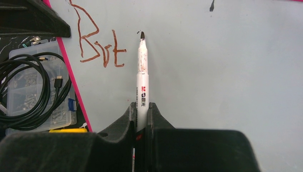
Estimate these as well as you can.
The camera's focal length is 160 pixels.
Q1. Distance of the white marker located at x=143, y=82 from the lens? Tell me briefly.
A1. 11.8 centimeters, roughly.

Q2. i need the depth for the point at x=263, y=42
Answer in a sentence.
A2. I'd say 13.1 centimeters.

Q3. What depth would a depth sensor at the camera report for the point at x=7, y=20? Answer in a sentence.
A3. It's roughly 13.0 centimeters from the lens.

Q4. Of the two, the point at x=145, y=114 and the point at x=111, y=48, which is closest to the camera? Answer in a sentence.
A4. Pretty sure it's the point at x=145, y=114.

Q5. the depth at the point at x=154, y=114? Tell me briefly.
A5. Maybe 10.7 centimeters.

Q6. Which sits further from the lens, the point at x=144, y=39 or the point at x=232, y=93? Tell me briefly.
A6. Looks like the point at x=232, y=93.

